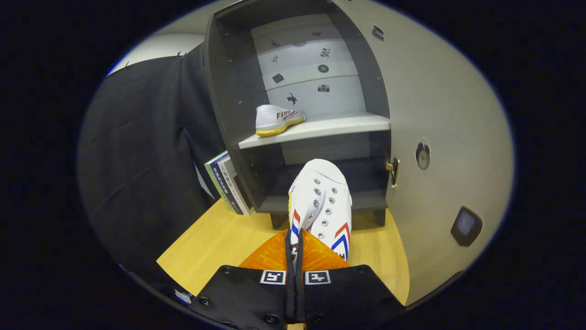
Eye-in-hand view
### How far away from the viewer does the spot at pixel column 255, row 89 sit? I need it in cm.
Estimated at 40.2 cm.

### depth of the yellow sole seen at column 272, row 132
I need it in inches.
Maybe 11.2 in.

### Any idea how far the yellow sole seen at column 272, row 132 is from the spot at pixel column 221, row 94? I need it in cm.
16.3 cm or so.

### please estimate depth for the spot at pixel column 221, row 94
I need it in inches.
Approximately 10.3 in.

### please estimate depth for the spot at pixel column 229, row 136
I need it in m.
The camera is 0.296 m from the spot at pixel column 229, row 136.

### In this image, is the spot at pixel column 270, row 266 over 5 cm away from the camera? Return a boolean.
true

